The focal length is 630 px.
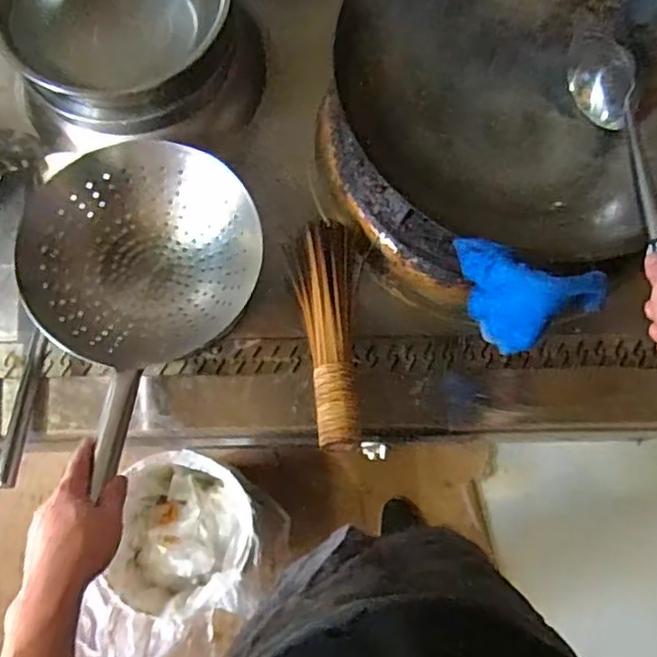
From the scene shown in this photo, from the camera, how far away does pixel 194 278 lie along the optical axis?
84.1cm

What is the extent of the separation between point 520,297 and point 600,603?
4.034ft

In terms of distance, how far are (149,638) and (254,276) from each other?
2.514ft

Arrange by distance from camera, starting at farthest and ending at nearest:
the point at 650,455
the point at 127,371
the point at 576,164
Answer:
the point at 650,455
the point at 576,164
the point at 127,371

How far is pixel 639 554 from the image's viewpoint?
1.486 m

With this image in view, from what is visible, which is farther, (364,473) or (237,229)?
(364,473)

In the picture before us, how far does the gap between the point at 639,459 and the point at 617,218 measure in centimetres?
91.0

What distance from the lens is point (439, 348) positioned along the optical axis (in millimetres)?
850

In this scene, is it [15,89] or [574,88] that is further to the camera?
[15,89]

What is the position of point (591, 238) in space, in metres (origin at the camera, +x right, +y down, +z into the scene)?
(0.321, -0.110, 0.765)

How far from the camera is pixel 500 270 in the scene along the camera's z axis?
0.644m

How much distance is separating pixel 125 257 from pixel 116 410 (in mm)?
256

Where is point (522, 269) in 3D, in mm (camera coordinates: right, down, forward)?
(197, -59, 637)

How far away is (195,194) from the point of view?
0.836m

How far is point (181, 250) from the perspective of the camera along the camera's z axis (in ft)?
2.854

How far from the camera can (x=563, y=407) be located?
3.012 feet

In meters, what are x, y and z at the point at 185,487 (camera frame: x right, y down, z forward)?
(-0.313, 0.347, 1.369)

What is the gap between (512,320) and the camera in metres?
0.662

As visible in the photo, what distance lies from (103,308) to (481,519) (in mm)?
1087

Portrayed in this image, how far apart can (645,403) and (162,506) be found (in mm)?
1002

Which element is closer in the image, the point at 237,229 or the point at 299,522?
the point at 237,229

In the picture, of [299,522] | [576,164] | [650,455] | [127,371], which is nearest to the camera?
[127,371]

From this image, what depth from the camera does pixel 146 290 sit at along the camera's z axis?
2.863ft
